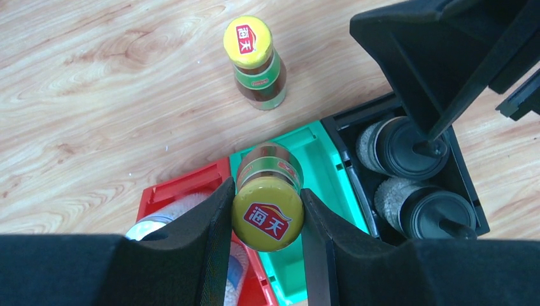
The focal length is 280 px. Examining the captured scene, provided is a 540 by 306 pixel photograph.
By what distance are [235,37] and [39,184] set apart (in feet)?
1.287

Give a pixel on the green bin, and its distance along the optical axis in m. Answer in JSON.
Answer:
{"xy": [321, 185], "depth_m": 0.370}

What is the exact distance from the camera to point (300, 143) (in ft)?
1.072

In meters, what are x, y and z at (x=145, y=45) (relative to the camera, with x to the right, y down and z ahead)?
(-0.176, -0.150, 0.372)

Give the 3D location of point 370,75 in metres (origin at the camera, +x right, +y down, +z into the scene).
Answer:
(0.127, -0.106, 0.362)

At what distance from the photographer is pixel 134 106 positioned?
1.237 ft

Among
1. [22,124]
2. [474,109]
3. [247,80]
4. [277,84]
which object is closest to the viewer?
[247,80]

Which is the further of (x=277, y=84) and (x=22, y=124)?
(x=22, y=124)

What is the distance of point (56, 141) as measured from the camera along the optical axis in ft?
1.259

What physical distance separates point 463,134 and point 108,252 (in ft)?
1.404

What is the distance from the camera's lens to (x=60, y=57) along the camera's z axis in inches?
14.86

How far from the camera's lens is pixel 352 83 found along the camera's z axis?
0.364 m

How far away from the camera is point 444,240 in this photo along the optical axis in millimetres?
35

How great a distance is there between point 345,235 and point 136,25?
0.409 metres

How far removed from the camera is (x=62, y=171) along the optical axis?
0.386 m

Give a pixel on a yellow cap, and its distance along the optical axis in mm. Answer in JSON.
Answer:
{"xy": [267, 206], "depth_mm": 118}

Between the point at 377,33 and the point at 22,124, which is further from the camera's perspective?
the point at 22,124

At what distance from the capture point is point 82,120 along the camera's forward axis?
15.00 inches

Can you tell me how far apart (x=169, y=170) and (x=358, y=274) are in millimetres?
364
